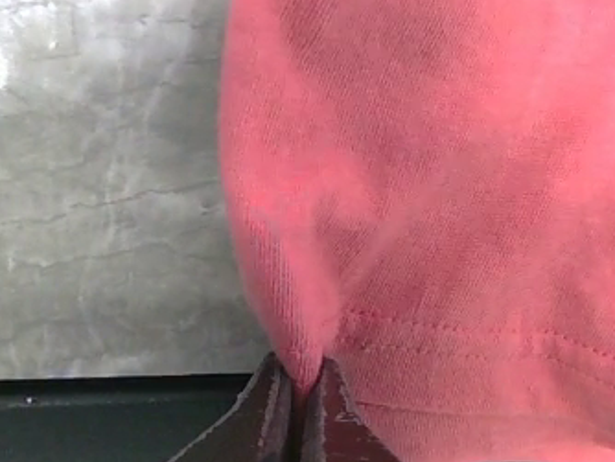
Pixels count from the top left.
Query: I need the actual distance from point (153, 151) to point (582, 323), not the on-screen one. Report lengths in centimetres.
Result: 9.6 cm
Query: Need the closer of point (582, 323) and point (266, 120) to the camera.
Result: point (266, 120)
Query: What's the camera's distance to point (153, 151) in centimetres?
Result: 12.7 cm
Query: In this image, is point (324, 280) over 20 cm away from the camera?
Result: no
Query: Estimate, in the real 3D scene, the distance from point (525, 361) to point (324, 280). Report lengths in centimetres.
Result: 5.0 cm
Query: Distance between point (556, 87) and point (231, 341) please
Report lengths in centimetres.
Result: 8.0 cm
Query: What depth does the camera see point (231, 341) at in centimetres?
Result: 14.5 cm
